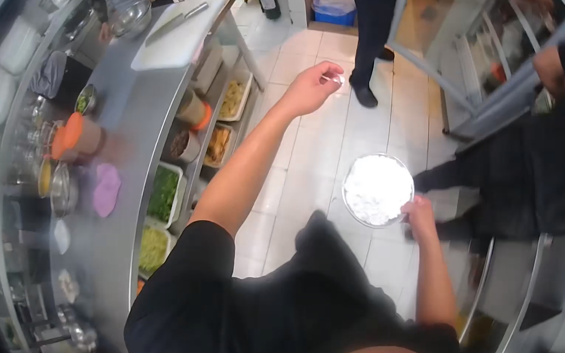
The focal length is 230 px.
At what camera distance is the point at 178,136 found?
96.4cm

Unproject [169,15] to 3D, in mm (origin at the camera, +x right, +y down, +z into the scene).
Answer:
(-511, -684, 712)

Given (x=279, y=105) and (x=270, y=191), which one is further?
(x=270, y=191)

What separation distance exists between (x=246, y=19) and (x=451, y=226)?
2.30m

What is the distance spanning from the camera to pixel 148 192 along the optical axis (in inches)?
25.28

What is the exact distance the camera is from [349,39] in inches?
59.45

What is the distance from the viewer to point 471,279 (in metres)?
0.91

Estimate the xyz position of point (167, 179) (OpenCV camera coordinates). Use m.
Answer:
(-0.518, 0.021, 0.927)

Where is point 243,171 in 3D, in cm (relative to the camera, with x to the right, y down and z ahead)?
(-6.2, -0.8, 35.8)

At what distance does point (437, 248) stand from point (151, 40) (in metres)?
1.16

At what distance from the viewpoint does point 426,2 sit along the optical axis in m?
1.35

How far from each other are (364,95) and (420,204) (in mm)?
1137

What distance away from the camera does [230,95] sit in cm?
134.9

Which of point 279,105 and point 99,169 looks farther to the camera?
point 99,169

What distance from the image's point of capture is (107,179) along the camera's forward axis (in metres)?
0.60

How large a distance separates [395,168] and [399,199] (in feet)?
0.23

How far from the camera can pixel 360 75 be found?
50.91 inches

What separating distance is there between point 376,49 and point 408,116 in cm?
57.6

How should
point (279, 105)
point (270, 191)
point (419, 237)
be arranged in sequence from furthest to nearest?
1. point (270, 191)
2. point (419, 237)
3. point (279, 105)

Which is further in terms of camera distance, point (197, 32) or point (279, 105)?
point (197, 32)

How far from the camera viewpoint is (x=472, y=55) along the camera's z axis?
86.3cm

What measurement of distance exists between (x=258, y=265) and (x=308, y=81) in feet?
3.90

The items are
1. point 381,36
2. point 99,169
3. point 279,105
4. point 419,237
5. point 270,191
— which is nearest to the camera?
point 279,105
